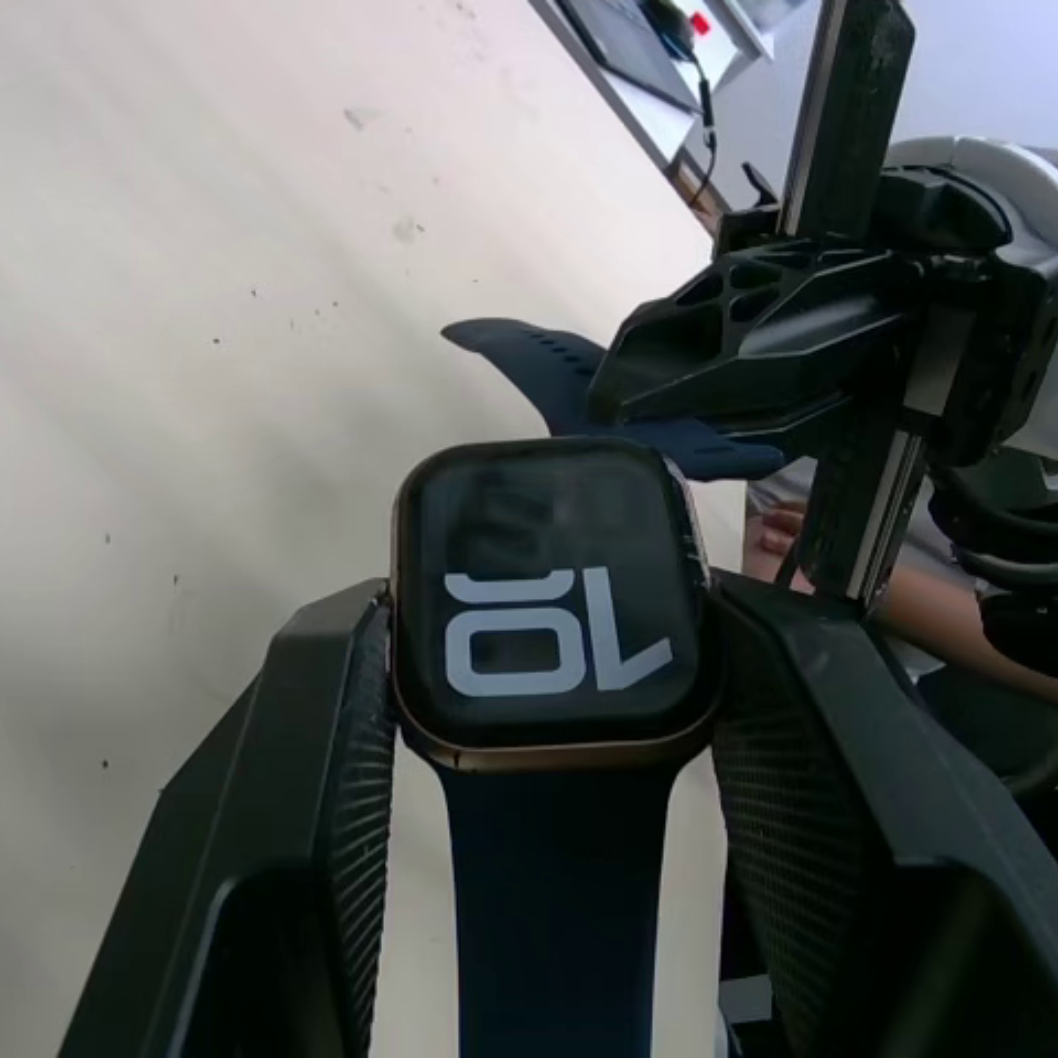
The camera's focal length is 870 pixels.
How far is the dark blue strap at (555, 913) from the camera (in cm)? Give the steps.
Physical span ≈ 2.1 cm
Edges: (457, 913), (655, 913)
Apparent span = 655 - 457 = 198 px
Depth = focal length × physical span / apparent span = 870 × 2.1 / 198 = 9.2 cm
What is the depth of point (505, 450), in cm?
10.5
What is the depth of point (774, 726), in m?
0.07
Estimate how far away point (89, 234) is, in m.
0.20
